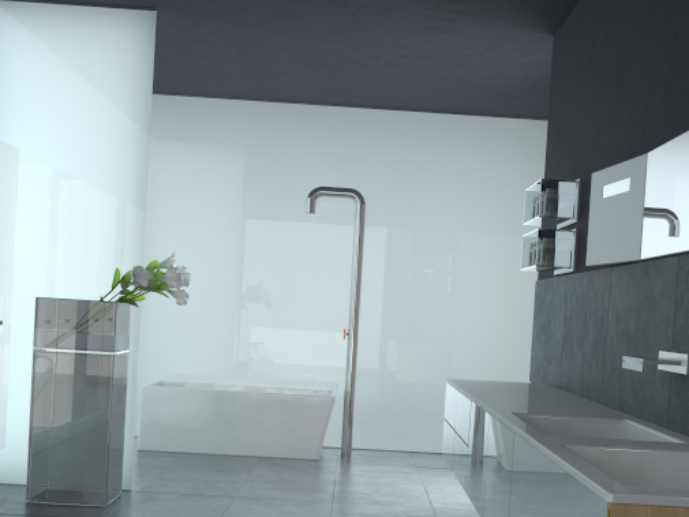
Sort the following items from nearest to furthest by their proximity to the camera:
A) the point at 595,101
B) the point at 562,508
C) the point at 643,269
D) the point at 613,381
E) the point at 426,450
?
the point at 562,508 < the point at 643,269 < the point at 613,381 < the point at 595,101 < the point at 426,450

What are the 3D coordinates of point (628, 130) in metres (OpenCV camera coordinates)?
(1.56, -0.70, 6.65)

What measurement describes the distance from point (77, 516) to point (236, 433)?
393 centimetres

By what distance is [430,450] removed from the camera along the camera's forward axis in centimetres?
1333

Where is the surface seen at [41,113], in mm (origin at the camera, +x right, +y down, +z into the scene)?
(-2353, -1115, 9672)

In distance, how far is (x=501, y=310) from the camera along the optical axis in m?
13.4

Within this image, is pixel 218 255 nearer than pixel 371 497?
No

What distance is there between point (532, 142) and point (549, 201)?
5.61 metres

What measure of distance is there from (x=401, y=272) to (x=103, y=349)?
5238 millimetres

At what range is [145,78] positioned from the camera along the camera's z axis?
9676 mm

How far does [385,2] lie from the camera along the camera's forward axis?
8.98 metres

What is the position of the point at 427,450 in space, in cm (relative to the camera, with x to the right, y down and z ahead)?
(93, 214, 1334)

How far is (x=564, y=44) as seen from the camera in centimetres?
909

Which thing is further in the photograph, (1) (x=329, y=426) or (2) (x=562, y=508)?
(1) (x=329, y=426)

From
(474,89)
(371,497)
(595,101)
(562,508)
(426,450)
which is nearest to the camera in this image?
(562,508)

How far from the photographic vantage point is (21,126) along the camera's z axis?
9.67 m

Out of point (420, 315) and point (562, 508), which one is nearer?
point (562, 508)

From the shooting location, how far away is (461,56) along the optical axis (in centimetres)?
1062

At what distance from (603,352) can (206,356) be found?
730cm

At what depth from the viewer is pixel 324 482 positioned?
1062 centimetres

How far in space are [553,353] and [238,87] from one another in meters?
5.67

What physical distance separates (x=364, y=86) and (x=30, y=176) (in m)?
3.92

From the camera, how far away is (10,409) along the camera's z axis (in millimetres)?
9567
